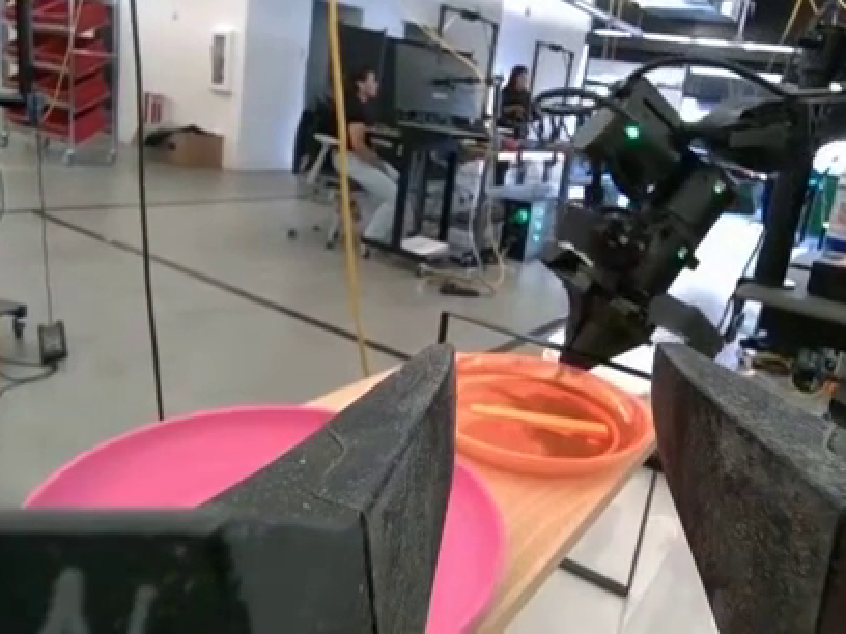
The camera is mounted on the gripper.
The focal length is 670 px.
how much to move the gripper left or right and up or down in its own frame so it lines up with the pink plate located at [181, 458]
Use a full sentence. The in-plane displacement from the gripper axis to the pink plate located at [181, 458] amounts to 16.6 centimeters to the left and 14.6 centimeters down.
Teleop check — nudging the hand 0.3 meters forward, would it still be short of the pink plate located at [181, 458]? nope
